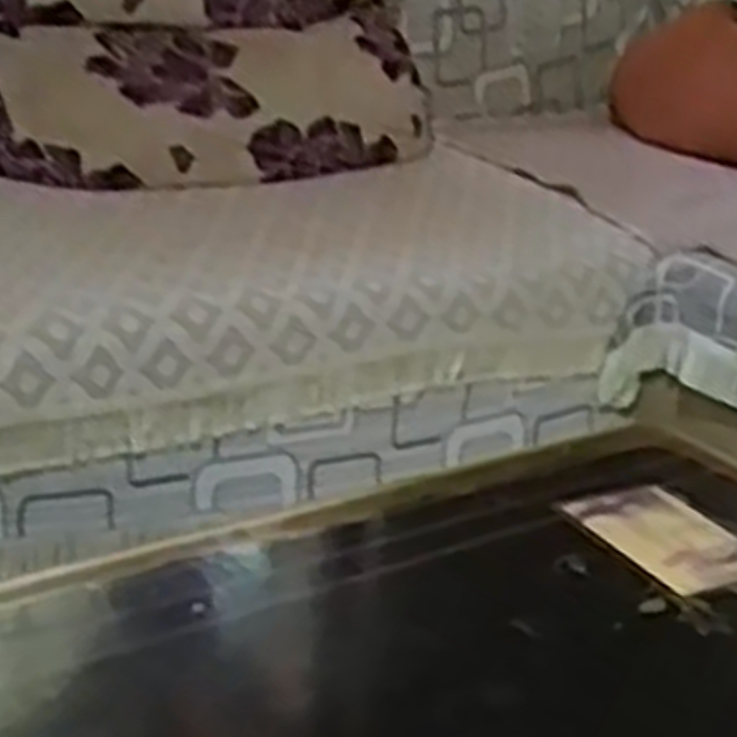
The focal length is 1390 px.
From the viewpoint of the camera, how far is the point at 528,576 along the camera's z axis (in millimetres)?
801

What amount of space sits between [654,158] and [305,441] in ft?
2.746

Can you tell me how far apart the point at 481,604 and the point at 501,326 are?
785 mm

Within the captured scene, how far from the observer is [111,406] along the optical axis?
1.224 m

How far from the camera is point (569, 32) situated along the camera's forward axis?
84.00 inches

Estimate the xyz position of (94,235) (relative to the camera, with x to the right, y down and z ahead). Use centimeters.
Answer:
(-26.0, -12.6, 134.8)

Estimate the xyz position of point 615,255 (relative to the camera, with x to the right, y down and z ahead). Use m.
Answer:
(0.295, -0.135, 1.645)

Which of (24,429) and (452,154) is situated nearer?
(24,429)

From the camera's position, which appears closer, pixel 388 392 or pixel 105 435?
pixel 105 435

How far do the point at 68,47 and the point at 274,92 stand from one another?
0.905 ft

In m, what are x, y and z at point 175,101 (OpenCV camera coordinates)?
(-0.203, -0.281, 1.493)

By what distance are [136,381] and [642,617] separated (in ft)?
1.956

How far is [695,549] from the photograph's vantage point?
2.781 ft

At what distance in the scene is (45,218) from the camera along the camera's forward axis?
1.336 metres

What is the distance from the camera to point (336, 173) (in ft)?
5.509

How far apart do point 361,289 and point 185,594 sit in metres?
0.699

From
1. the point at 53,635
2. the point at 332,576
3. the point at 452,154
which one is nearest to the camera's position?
the point at 53,635

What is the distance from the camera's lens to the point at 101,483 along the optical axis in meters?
1.255

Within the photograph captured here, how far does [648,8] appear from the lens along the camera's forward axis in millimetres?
2215

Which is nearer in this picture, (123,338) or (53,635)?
(53,635)

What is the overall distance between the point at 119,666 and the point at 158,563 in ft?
0.329

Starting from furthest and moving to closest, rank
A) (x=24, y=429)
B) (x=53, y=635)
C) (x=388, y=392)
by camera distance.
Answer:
(x=388, y=392) → (x=24, y=429) → (x=53, y=635)

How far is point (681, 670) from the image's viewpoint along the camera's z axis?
2.392 feet
